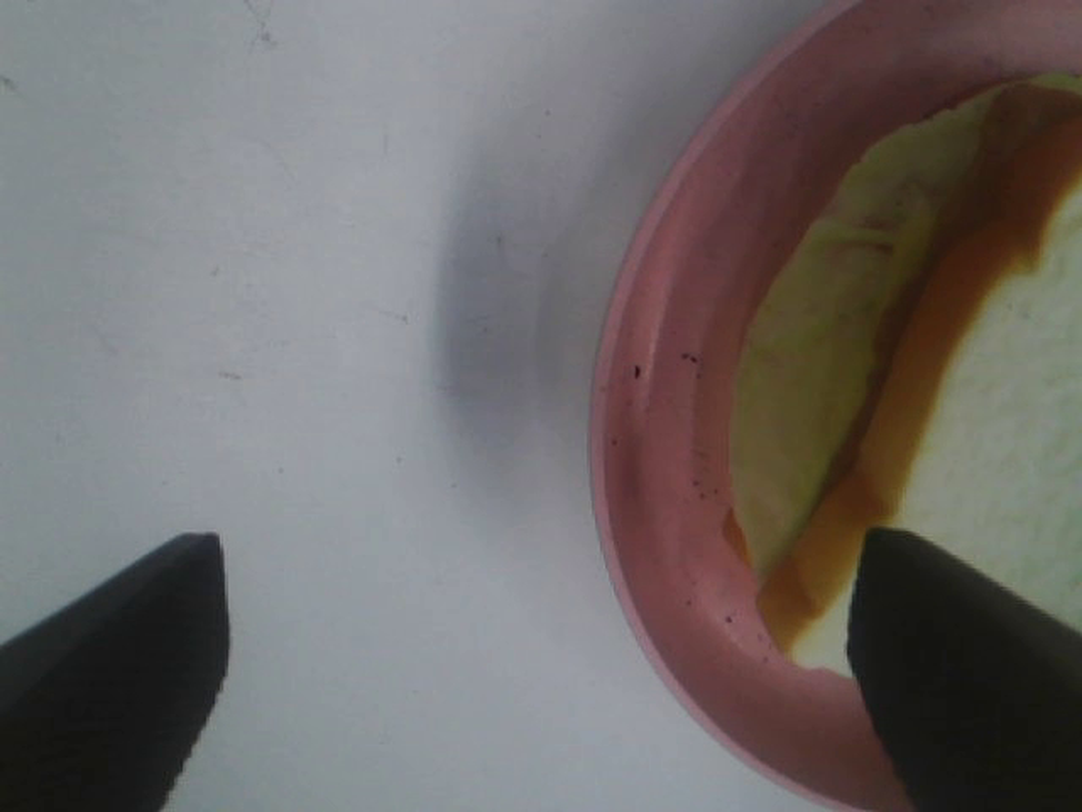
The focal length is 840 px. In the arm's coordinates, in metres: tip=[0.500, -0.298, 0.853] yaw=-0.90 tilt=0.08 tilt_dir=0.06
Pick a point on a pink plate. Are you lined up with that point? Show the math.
Pink plate: at (668, 423)
Going straight down, the gripper lands at: (515, 382)
Offset right in the picture ≈ 0.039 m
Offset up in the picture ≈ -0.008 m
Picture right, in the arm's axes = (cos(yaw), sin(yaw)) = (cos(-0.90), sin(-0.90)) = (0.622, -0.783)
Picture up, in the arm's axes = (-sin(yaw), cos(yaw)) = (0.783, 0.622)
Move = offset right × picture right + offset up × picture up = 0.039 × (0.622, -0.783) + (-0.008) × (0.783, 0.622) = (0.018, -0.036) m
Target = tip + move = (0.500, -0.298) + (0.018, -0.036) = (0.518, -0.334) m
Distance to move = √(0.018² + (-0.036)²) = 0.040 m
Lined up (within 0.02 m)? 0.040 ≥ 0.02, so no
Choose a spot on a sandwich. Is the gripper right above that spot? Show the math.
Sandwich: at (998, 388)
Going straight down, the gripper lands at: (515, 382)
Offset right in the picture ≈ 0.093 m
Offset up in the picture ≈ 0.014 m
Picture right, in the arm's axes = (cos(yaw), sin(yaw)) = (cos(-0.90), sin(-0.90)) = (0.622, -0.783)
Picture up, in the arm's axes = (-sin(yaw), cos(yaw)) = (0.783, 0.622)
Move = offset right × picture right + offset up × picture up = 0.093 × (0.622, -0.783) + 0.014 × (0.783, 0.622) = (0.069, -0.064) m
Target = tip + move = (0.500, -0.298) + (0.069, -0.064) = (0.569, -0.362) m
Distance to move = √(0.069² + (-0.064)²) = 0.094 m
Lined up (within 0.02 m)? 0.094 ≥ 0.02, so no
